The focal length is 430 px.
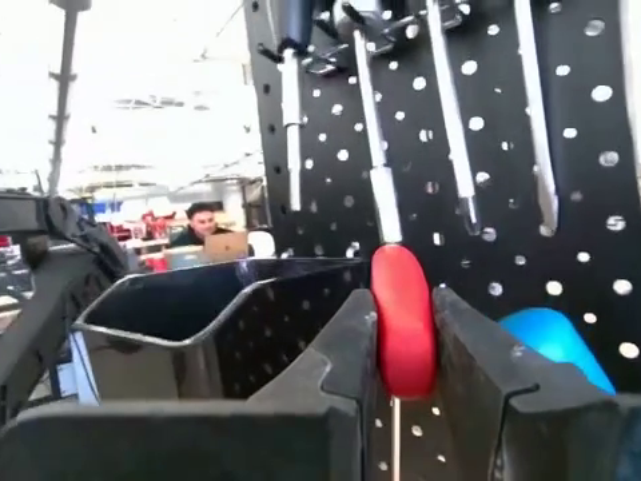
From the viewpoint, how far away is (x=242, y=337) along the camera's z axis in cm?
15.2

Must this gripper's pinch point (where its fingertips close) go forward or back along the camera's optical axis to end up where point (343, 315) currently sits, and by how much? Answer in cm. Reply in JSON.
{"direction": "back", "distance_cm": 2.0}

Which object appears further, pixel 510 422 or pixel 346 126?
pixel 346 126

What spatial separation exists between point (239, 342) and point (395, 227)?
0.231 ft

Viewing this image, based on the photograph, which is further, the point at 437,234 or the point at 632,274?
the point at 437,234

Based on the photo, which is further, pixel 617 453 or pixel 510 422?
pixel 510 422

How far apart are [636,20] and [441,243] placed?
0.113 m

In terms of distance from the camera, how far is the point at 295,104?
20.3cm

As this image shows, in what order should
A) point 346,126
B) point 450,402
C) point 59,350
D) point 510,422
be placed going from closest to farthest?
1. point 510,422
2. point 450,402
3. point 346,126
4. point 59,350

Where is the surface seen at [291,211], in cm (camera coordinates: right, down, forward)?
(-1.7, -1.7, 26.4)

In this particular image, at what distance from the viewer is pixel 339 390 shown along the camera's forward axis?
2.40 inches

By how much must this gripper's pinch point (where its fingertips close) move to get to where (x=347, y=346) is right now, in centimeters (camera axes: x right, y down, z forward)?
(-1.5, 0.0, -3.4)

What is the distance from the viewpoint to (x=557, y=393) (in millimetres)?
58

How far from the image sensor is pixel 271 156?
0.276 meters

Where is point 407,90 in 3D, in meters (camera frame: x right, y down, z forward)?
(0.043, -0.073, 0.206)

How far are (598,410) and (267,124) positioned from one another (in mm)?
258

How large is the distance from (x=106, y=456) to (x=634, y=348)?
18.3 centimetres

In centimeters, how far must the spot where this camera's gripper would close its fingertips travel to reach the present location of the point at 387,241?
5.9

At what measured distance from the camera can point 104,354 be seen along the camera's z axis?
16.9 cm

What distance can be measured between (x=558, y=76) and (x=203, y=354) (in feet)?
0.551

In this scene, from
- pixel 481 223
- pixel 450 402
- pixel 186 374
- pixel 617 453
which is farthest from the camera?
pixel 481 223

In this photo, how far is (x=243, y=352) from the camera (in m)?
0.153

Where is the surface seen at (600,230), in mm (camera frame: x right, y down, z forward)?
(109, -4, 159)

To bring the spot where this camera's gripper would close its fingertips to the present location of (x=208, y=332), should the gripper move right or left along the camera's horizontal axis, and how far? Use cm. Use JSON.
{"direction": "left", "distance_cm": 5.5}

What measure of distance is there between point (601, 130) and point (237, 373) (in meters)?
0.161

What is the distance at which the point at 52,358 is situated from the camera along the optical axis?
1.421 ft

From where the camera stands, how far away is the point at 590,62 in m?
0.157
